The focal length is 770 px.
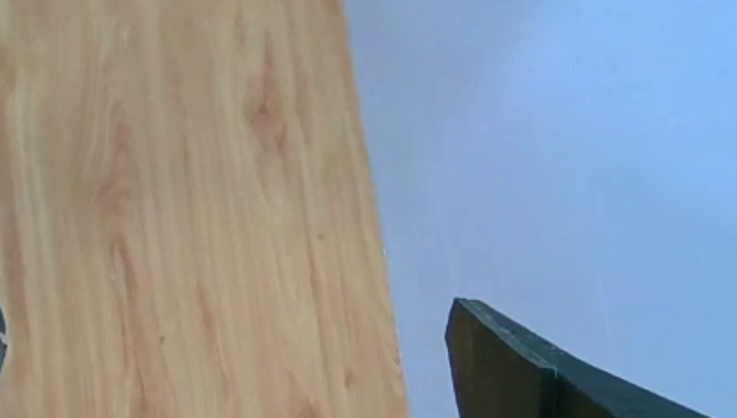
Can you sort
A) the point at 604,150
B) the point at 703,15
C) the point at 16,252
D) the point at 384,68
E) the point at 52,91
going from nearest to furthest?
1. the point at 16,252
2. the point at 52,91
3. the point at 703,15
4. the point at 604,150
5. the point at 384,68

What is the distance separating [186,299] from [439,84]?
1.183 ft

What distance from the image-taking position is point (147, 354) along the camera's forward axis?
615 mm

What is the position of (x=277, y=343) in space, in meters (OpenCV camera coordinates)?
(-0.089, 0.129, 0.728)

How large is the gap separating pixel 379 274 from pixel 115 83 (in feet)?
1.20

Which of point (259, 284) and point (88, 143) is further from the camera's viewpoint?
point (259, 284)

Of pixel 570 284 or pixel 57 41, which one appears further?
pixel 570 284

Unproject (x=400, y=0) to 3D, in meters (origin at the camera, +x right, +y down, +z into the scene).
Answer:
(0.032, -0.230, 0.867)

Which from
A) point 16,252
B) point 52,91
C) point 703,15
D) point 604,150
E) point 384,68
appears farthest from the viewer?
point 384,68

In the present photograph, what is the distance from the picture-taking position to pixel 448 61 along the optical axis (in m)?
0.83

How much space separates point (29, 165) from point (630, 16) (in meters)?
0.53

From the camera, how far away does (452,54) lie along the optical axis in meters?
0.82

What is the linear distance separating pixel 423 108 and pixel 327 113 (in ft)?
0.34

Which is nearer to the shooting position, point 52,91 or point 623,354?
point 52,91

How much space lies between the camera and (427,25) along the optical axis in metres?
0.84

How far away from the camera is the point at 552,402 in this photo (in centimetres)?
10.1

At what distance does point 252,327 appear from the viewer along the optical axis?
2.325 feet

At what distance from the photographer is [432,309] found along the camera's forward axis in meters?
0.84

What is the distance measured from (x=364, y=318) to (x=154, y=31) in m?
0.37

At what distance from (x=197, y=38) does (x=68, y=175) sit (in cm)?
21.0

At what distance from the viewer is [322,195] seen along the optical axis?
82.0 cm

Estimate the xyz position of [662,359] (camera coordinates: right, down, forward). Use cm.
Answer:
(24.7, 12.9, 69.5)

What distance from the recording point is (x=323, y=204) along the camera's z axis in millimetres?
819
